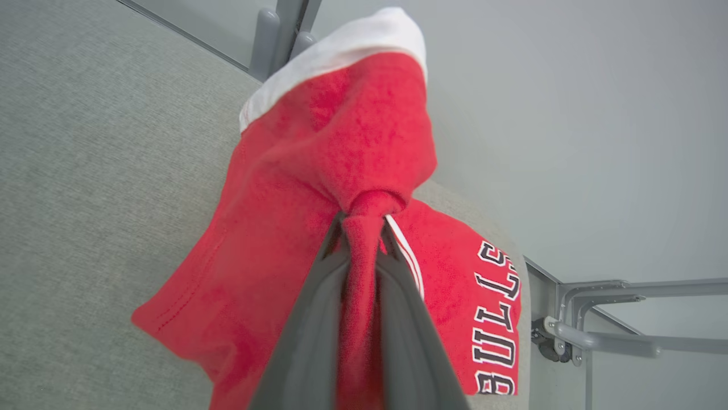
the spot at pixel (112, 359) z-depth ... 15 centimeters.
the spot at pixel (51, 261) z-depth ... 16 centimeters.
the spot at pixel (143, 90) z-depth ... 22 centimeters.
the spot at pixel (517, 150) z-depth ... 54 centimeters.
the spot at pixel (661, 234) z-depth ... 61 centimeters.
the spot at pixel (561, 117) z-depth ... 46 centimeters.
